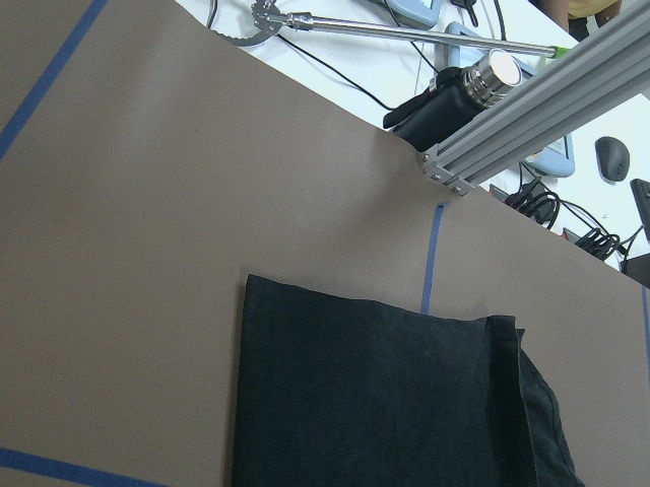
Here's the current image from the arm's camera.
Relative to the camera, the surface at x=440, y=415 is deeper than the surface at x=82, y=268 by 0.110 m.
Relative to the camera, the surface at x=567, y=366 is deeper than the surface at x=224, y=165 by 0.144 m.
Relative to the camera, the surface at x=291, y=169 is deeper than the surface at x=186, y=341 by 0.101 m.
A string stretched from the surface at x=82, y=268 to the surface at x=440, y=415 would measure 0.343 m.
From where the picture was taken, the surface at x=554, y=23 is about 1.074 m away.
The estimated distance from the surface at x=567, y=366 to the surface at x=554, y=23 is 0.854 m.
